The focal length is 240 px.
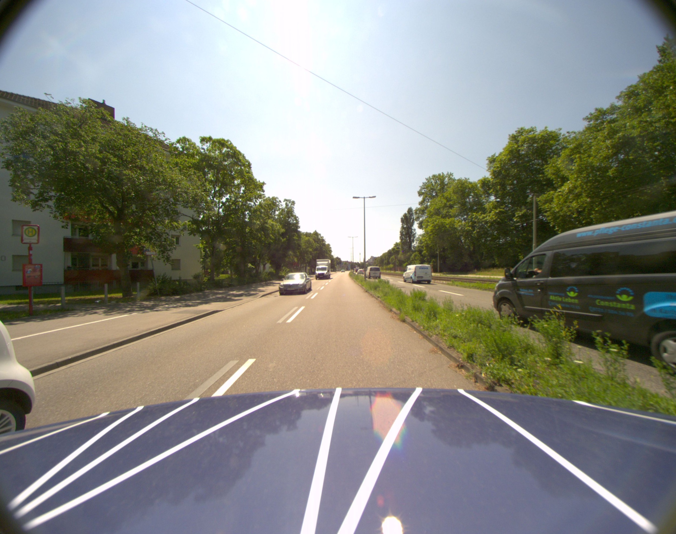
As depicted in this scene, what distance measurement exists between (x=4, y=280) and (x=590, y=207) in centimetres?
5563

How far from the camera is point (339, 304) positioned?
37.3ft

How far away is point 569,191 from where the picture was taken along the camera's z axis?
2504 centimetres

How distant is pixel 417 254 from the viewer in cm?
7530

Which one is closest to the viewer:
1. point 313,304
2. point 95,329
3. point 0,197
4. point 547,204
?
point 95,329

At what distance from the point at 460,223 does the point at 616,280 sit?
44.2 metres

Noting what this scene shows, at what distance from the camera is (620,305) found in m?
3.85

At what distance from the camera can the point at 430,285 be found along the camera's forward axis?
22.5 m

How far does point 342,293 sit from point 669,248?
13.5 m

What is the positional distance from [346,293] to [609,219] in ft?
87.7

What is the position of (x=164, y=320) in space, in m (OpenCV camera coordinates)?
(-5.86, 1.69, 7.95)

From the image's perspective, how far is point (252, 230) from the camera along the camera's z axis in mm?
24787

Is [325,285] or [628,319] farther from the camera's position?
[325,285]

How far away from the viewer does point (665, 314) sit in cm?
329

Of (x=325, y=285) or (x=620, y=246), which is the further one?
(x=325, y=285)

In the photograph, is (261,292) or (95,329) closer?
(95,329)

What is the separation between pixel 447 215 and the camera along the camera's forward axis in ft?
172

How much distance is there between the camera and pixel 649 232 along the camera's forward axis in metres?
3.62

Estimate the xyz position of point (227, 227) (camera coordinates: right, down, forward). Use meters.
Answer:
(-10.00, -3.77, 21.19)

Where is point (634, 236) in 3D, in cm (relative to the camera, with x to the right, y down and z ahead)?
(468, -52, 376)

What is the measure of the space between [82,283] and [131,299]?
12.1m

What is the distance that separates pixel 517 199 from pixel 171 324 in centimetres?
5025

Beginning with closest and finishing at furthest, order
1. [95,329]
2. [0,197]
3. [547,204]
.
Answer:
[95,329], [0,197], [547,204]
